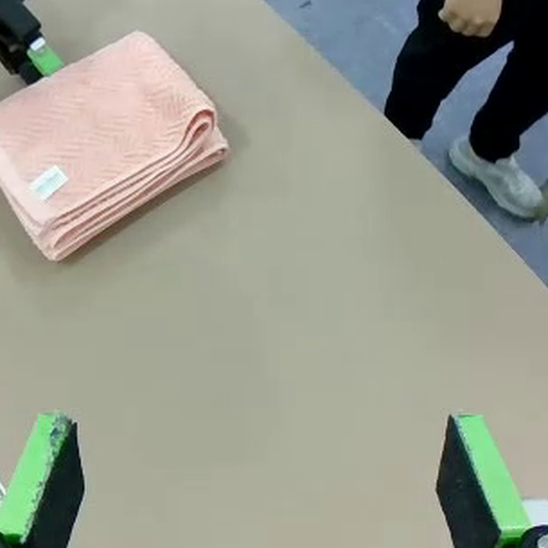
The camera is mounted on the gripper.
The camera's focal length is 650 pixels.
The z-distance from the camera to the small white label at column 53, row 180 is 66.8 cm.
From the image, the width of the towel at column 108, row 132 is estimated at 23.8 cm.
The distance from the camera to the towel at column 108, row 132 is 69.5 cm.
